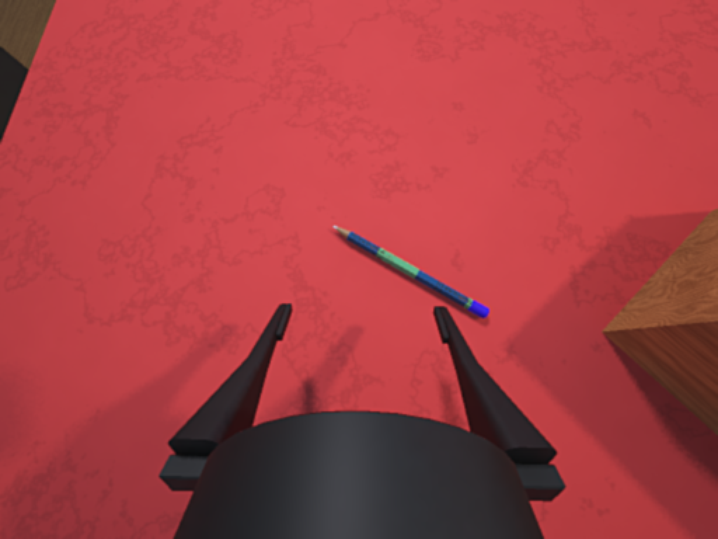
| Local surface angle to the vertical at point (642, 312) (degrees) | 0° |
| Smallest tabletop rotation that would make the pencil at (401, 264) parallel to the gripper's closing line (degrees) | 31° |
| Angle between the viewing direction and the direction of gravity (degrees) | 17° |
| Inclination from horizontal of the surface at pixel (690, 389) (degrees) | 90° |
